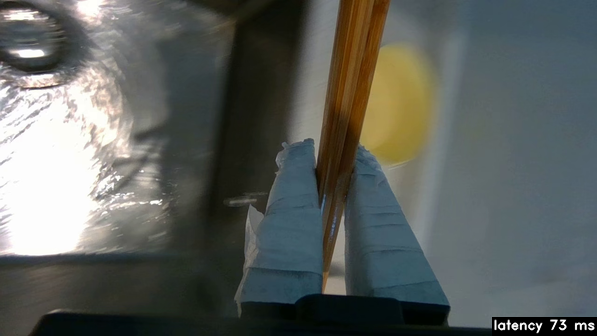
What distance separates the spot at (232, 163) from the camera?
44.7 cm
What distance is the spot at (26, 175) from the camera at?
37.5 cm
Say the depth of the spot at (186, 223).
46.2 cm
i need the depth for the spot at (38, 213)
37.9 cm
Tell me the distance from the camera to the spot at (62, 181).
39.4 cm
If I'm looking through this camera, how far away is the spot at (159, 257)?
43.2 cm
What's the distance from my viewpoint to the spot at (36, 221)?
37.9 cm
